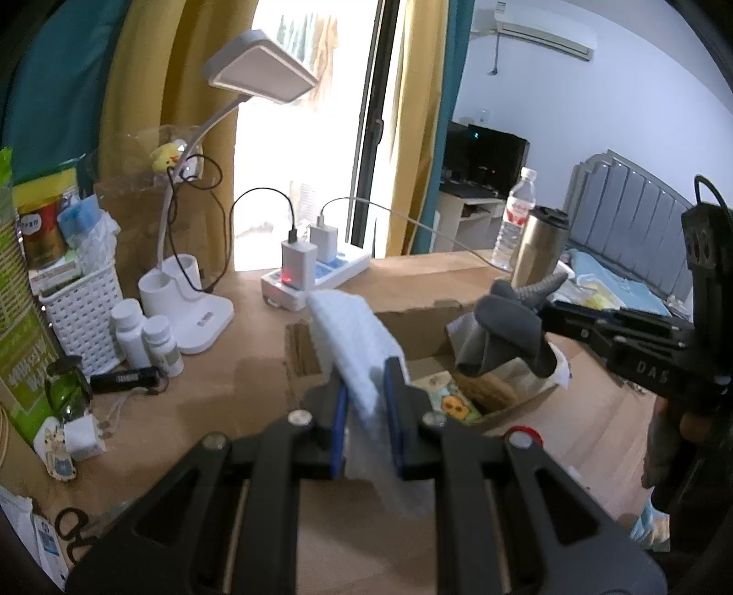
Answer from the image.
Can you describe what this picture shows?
Black gripper jaws hold a white cloth over a cluttered wooden table in a bedroom, while another black device on the right holds a grey cloth.

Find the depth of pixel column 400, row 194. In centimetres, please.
Maybe 100.8 cm.

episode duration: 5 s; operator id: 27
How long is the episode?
5 s

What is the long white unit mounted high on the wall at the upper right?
An air conditioner

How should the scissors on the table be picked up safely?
By the handles, with blades closed

